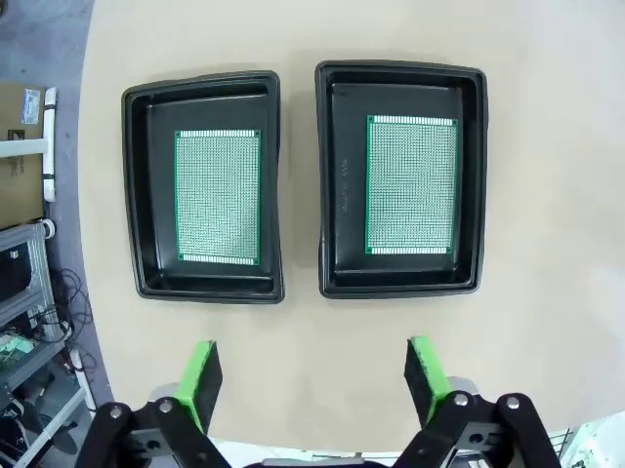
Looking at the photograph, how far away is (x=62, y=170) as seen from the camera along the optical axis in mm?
1184

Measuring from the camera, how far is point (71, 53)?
105.3cm

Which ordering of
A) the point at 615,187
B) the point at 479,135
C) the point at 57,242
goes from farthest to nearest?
the point at 57,242, the point at 615,187, the point at 479,135

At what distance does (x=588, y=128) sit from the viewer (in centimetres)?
26.4

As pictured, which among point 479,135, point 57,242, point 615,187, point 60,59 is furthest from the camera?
point 57,242

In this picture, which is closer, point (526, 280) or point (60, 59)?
point (526, 280)

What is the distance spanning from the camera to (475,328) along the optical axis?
32.3 centimetres

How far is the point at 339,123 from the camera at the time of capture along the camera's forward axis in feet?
0.92

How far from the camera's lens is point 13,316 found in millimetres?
1001

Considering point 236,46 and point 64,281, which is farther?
point 64,281

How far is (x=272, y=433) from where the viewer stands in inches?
14.62

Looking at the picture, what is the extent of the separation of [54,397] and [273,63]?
2.17 meters

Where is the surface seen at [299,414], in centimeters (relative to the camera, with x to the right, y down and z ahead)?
(-1.5, 19.8, 36.1)

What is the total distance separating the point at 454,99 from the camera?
0.878ft

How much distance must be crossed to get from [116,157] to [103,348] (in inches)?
8.97

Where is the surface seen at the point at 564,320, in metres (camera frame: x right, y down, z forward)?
(0.284, 0.092, 0.317)

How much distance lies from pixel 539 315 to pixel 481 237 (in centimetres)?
14.0

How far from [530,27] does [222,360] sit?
45.9 centimetres

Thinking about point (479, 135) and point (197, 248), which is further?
point (197, 248)

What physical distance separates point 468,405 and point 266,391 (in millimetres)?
295

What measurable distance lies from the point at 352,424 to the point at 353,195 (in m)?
0.26

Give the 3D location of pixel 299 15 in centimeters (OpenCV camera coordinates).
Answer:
(-1.2, -19.2, 25.9)

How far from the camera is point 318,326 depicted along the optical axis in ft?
1.08
